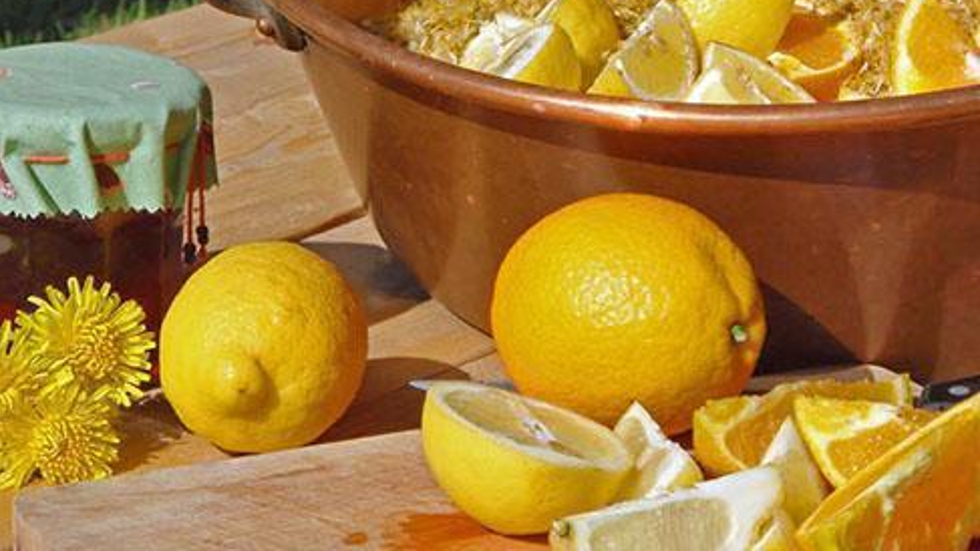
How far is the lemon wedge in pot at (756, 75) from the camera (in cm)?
115.0
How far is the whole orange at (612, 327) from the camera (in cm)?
107.6
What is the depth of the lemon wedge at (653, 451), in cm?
106.1
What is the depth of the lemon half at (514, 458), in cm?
105.5
